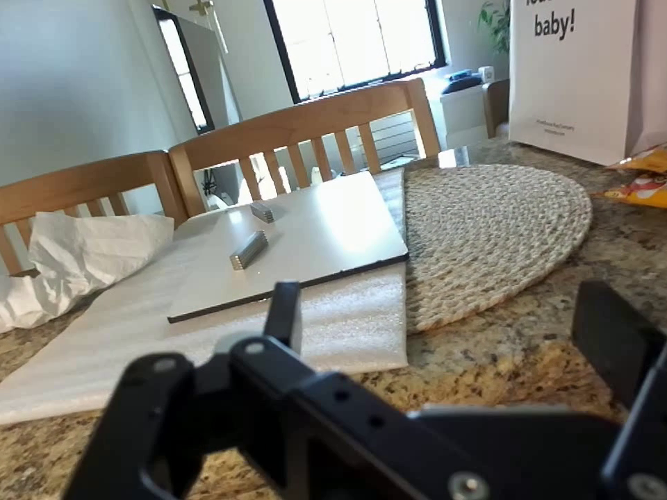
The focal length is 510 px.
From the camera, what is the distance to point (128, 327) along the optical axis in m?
0.411

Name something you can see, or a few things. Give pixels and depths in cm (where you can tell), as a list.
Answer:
- flat silver laptop (330,230): 48.8 cm
- woven placemat (496,230): 40.9 cm
- white foam sheet (127,353)

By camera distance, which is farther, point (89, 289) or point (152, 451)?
point (89, 289)

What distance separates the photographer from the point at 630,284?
0.300m

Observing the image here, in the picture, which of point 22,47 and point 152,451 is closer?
point 152,451

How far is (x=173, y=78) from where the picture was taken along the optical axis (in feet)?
10.792

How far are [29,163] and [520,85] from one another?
1.553 m

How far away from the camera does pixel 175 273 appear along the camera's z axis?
0.504m

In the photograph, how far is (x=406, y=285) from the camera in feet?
1.200

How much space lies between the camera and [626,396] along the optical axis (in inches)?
5.09

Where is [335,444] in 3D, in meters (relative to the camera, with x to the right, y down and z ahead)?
(0.000, 0.032, 0.084)

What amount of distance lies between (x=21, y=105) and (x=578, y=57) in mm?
1717

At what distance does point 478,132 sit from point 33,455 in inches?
131.14

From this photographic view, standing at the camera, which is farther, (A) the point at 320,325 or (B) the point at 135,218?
(B) the point at 135,218

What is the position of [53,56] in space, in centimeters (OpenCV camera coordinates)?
(-106.0, -73.3, 195.8)

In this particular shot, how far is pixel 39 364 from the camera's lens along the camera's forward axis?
1.292 ft

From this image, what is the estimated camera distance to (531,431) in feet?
0.297

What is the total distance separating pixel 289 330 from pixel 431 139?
0.825 meters
